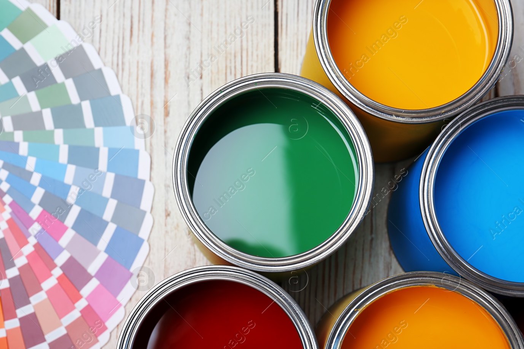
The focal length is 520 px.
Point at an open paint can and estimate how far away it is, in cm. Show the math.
Location: (271, 173)
Edge pixels: (191, 230), (354, 115)
Apparent size = √((354 - 191)² + (230 - 115)²) = 199 px
Physical size ≈ 10.8 cm
Distance from the camera = focal length × physical size / apparent size = 520 × 10.8 / 199 = 28.2 cm
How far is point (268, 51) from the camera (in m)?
0.340
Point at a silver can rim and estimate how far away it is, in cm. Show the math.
Location: (275, 84)
Edge pixels: (173, 170), (372, 173)
Apparent size = √((372 - 173)² + (173 - 170)²) = 199 px
Physical size ≈ 10.2 cm
Distance from the camera = focal length × physical size / apparent size = 520 × 10.2 / 199 = 26.7 cm
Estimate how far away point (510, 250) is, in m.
0.281
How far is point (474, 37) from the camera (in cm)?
28.8
